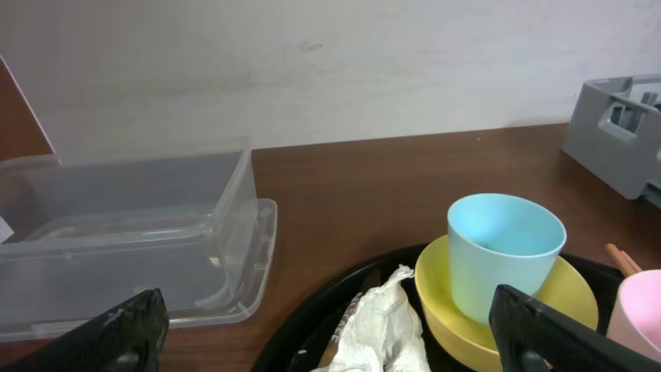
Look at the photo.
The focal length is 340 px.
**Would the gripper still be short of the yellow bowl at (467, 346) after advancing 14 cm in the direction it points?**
No

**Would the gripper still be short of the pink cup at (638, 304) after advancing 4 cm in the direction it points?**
Yes

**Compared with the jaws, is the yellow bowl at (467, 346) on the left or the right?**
Right

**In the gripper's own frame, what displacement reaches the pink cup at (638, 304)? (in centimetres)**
Right by 19.7 cm, down by 8.9 cm and forward by 8.7 cm

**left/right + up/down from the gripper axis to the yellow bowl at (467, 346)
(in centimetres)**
Right by 8.8 cm and down by 11.4 cm

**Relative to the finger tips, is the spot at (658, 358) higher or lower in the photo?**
Lower

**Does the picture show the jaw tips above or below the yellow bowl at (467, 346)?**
Above

